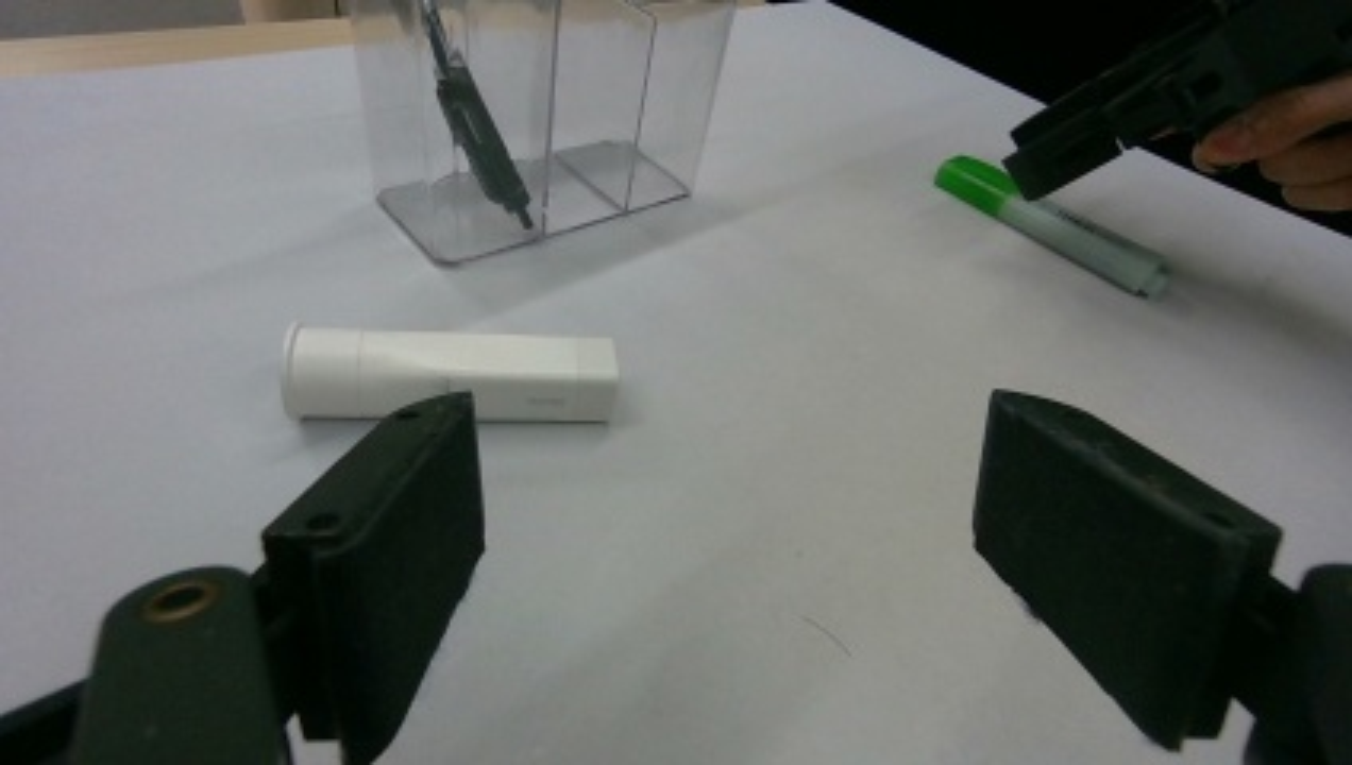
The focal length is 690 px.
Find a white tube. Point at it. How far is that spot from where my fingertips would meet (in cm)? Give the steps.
Where the fingertips would meet: pixel (738, 422), depth ≈ 11.2 cm
White tube: pixel (448, 374), depth ≈ 18.4 cm
Forward = object depth − fingertip depth = 18.4 − 11.2 = 7.2 cm
Right of the fingertips ≈ -7.0 cm
Down from the fingertips ≈ -0.8 cm
Straight-line distance = √(forward² + right² + down²) = √(7.2² + (-7.0)² + (-0.8)²) = 10.1 cm
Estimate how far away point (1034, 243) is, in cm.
34.2
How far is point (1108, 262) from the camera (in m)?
0.321
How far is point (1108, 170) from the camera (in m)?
0.428
